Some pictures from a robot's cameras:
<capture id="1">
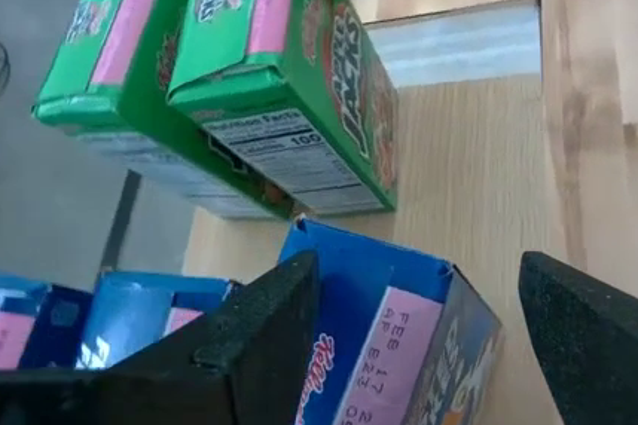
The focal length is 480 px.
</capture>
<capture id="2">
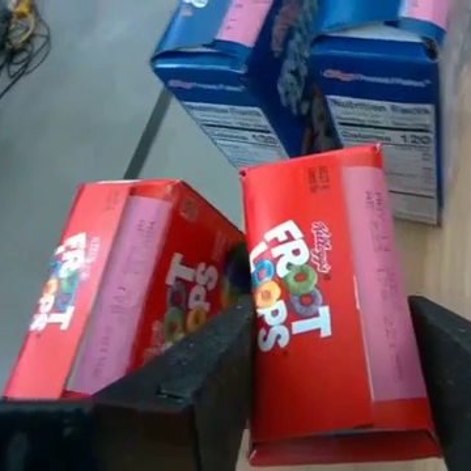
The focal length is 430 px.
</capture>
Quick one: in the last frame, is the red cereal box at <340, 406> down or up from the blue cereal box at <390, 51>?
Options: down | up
down
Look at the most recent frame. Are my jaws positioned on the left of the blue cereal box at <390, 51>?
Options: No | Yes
Yes
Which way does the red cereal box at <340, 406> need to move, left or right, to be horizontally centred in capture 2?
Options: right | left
left
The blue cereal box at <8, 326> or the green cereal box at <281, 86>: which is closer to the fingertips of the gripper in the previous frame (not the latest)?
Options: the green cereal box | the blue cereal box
the green cereal box
